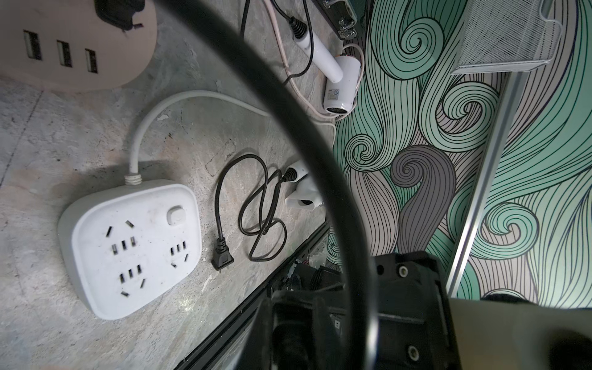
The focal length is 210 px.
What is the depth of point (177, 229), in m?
0.201
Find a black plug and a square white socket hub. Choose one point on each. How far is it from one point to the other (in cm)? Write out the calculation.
Black plug: at (223, 258), depth ≈ 28.2 cm
Square white socket hub: at (130, 232), depth ≈ 16.6 cm
Difference in the image plane ≈ 6.7 cm
Depth difference = 28.2 − 16.6 = 11.6 cm
Straight-line distance = √(difference in the image plane² + depth difference²) = √(6.7² + 11.6²) = 13.4 cm
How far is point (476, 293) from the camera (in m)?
0.610
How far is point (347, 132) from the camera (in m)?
0.707
